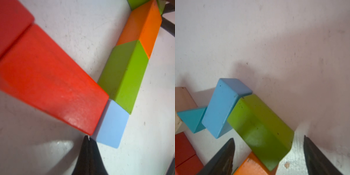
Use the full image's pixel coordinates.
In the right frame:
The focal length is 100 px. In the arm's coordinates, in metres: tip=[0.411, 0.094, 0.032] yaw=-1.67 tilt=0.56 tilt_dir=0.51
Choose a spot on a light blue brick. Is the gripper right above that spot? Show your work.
Light blue brick: at (221, 106)
Spot straight below the gripper: (271, 143)
Gap right in the image ≈ -0.053 m
Gap up in the image ≈ 0.032 m
Image right, in the arm's axes = (cos(yaw), sin(yaw)) = (cos(-1.67), sin(-1.67)) = (-0.099, -0.995)
Image up, in the arm's axes = (-sin(yaw), cos(yaw)) = (0.995, -0.099)
Move = gap right * image right + gap up * image up = -0.053 * (-0.099, -0.995) + 0.032 * (0.995, -0.099) = (0.037, 0.050) m
Target = tip + move = (0.411, 0.094) + (0.037, 0.050) = (0.448, 0.144) m
Distance to move = sqrt(0.037^2 + 0.050^2) = 0.062 m
Lined up (within 0.02 m)? 0.062 >= 0.02, so no
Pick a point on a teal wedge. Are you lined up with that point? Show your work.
Teal wedge: at (192, 118)
Spot straight below the gripper: (271, 143)
Gap right in the image ≈ -0.098 m
Gap up in the image ≈ 0.014 m
Image right, in the arm's axes = (cos(yaw), sin(yaw)) = (cos(-1.67), sin(-1.67)) = (-0.099, -0.995)
Image up, in the arm's axes = (-sin(yaw), cos(yaw)) = (0.995, -0.099)
Move = gap right * image right + gap up * image up = -0.098 * (-0.099, -0.995) + 0.014 * (0.995, -0.099) = (0.024, 0.096) m
Target = tip + move = (0.411, 0.094) + (0.024, 0.096) = (0.435, 0.190) m
Distance to move = sqrt(0.024^2 + 0.096^2) = 0.099 m
Lined up (within 0.02 m)? 0.099 >= 0.02, so no
